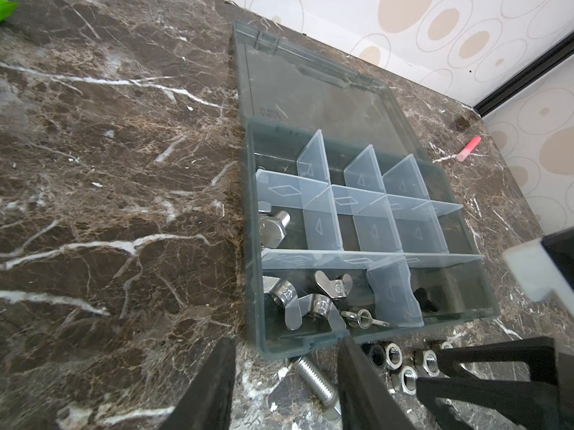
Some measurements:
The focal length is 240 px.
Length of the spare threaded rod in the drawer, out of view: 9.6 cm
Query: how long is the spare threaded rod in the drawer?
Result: The spare threaded rod is 9.6 cm long.
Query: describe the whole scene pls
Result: A translucent divided box sits open on a brown-grey surface with white veins, with wing nuts and other metal fasteners in some of its compartments. A bolt and several nuts lie loose in front of it, near the dark gripper fingers. Behind it is a pale wall with an oval pattern, and a small pink item lies off to the right of the box.
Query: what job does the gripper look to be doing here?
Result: It looks like hardware such as bolts, nuts and wing nuts is being sorted into a compartment box.
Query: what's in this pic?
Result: An open plastic organizer box holding some metal hardware on a dark marble-patterned surface, with a bolt and nuts lying next to it and dark gripper fingers at the edge.
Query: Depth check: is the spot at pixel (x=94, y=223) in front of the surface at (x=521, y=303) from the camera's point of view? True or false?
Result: true
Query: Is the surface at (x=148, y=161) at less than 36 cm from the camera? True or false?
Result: true
